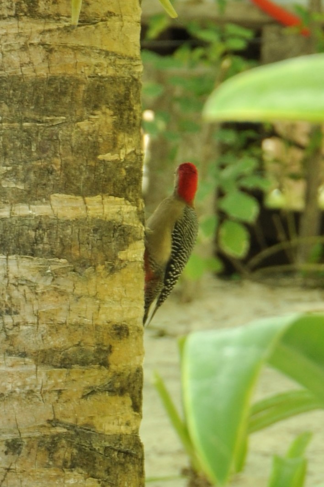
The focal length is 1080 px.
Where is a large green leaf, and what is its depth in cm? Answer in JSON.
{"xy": [240, 206], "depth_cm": 169.6}
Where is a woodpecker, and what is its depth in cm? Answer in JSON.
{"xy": [170, 240], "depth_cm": 111.0}
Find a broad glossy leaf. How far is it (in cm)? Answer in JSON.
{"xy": [234, 238], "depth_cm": 175.7}
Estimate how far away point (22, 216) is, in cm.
88.9
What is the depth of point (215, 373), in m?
0.69
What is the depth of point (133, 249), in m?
0.92
